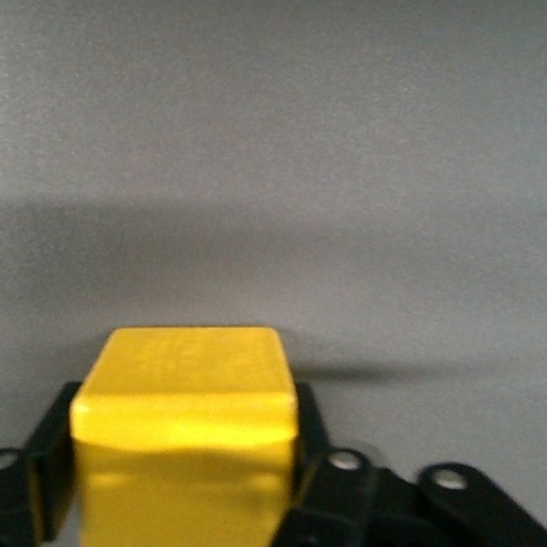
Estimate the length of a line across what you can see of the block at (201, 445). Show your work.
True size ≈ 4.9 cm
Endpoints: (74, 445), (299, 445)
Apparent size = 299 − 74 = 225 px
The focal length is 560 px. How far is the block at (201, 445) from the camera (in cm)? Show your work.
Distance from the camera = focal length × true size / apparent size = 560 × 4.9 / 225 = 12.2 cm
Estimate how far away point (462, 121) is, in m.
0.160
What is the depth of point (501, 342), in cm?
16.8
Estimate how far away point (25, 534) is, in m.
0.088
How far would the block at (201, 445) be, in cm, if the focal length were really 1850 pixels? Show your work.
Distance from the camera = focal length × true size / apparent size = 1850 × 4.9 / 225 = 40.3 cm
